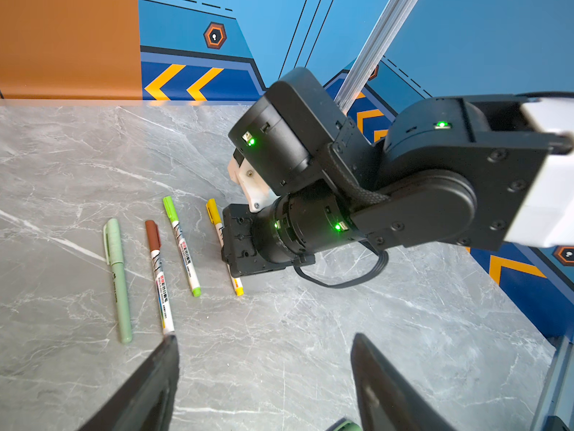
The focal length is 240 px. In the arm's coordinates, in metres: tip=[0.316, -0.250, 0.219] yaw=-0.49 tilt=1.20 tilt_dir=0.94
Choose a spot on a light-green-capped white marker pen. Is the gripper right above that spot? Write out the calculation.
Light-green-capped white marker pen: at (180, 245)
Going straight down, the gripper lands at: (196, 398)
Offset right in the image ≈ -0.049 m
Offset up in the image ≈ 0.146 m
Image right, in the arm's axes = (cos(yaw), sin(yaw)) = (cos(-0.49), sin(-0.49)) = (0.882, -0.471)
Image up, in the arm's axes = (-sin(yaw), cos(yaw)) = (0.471, 0.882)
Move = offset right × image right + offset up × image up = -0.049 × (0.882, -0.471) + 0.146 × (0.471, 0.882) = (0.026, 0.152) m
New position = tip + move = (0.316, -0.250) + (0.026, 0.152) = (0.342, -0.098) m
Length of the move = √(0.026² + 0.152²) = 0.154 m
Lined up (within 0.02 m)? 0.154 ≥ 0.02, so no
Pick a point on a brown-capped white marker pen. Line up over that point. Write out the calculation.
Brown-capped white marker pen: at (159, 275)
Going straight down, the gripper lands at: (196, 398)
Offset right in the image ≈ -0.063 m
Offset up in the image ≈ 0.106 m
Image right, in the arm's axes = (cos(yaw), sin(yaw)) = (cos(-0.49), sin(-0.49)) = (0.882, -0.471)
Image up, in the arm's axes = (-sin(yaw), cos(yaw)) = (0.471, 0.882)
Move = offset right × image right + offset up × image up = -0.063 × (0.882, -0.471) + 0.106 × (0.471, 0.882) = (-0.006, 0.123) m
New position = tip + move = (0.316, -0.250) + (-0.006, 0.123) = (0.310, -0.127) m
Length of the move = √((-0.006)² + 0.123²) = 0.123 m
Lined up before moving (within 0.02 m)? 0.123 ≥ 0.02, so no
